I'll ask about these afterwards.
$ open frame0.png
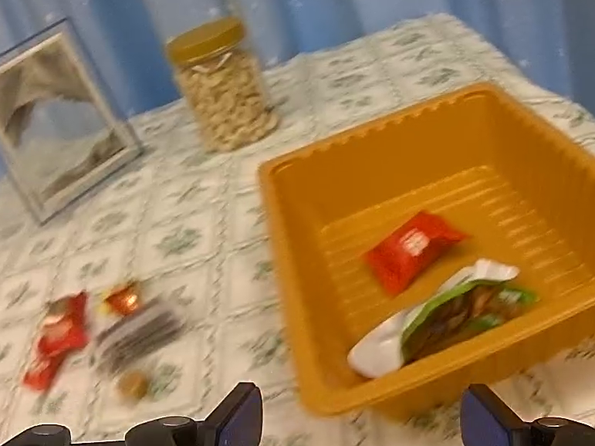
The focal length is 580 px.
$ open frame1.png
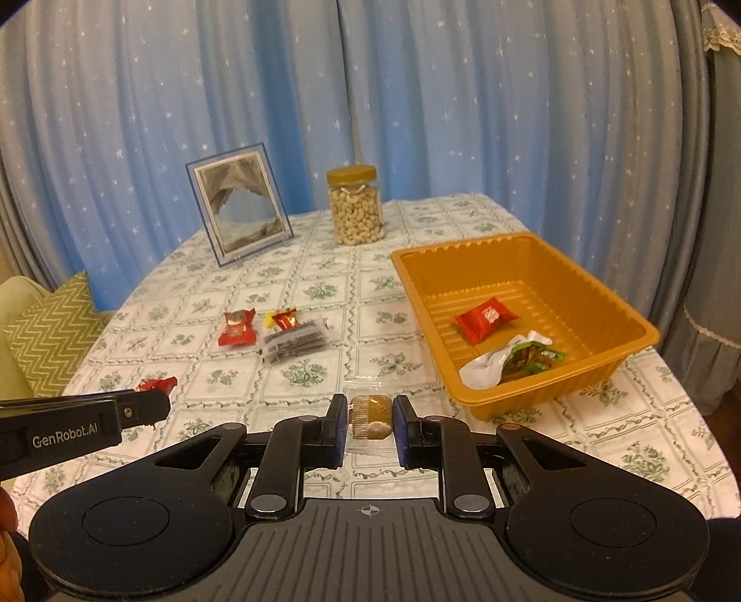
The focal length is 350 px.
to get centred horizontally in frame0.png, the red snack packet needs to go left.
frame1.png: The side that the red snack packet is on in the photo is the right.
